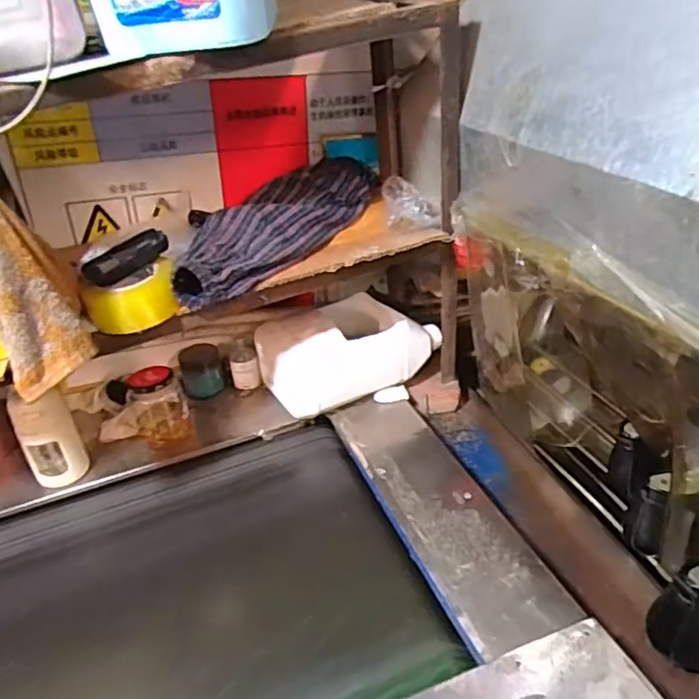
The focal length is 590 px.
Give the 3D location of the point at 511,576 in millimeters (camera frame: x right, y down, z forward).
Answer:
(187, 262, 679)

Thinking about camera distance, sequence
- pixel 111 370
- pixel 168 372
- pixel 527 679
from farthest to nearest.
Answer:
1. pixel 111 370
2. pixel 168 372
3. pixel 527 679

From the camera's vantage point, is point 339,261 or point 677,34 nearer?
point 677,34

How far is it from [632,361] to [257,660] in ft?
1.721

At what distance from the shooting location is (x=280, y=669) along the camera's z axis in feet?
2.064

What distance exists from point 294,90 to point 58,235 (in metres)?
0.432

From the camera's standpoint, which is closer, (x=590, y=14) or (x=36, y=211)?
(x=590, y=14)

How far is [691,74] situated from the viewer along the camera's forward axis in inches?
19.77

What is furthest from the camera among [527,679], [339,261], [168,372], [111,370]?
[111,370]

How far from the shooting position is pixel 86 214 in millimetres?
910

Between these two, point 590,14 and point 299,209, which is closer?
point 590,14

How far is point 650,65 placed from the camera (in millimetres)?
538

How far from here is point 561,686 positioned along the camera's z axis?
569 millimetres

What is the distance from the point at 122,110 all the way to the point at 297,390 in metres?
0.492

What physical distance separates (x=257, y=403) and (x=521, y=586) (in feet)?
1.811

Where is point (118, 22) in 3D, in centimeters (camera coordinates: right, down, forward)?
(-23.0, -32.6, 58.7)

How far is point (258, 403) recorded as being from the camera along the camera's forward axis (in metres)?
1.046

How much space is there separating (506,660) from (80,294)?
2.137 feet

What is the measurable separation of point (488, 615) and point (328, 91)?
79.7 cm

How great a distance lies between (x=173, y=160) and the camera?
92.9 cm

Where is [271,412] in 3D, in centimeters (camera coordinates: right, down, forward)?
(-13.6, 11.0, 102.9)

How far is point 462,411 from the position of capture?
1056 mm

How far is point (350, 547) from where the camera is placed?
752mm
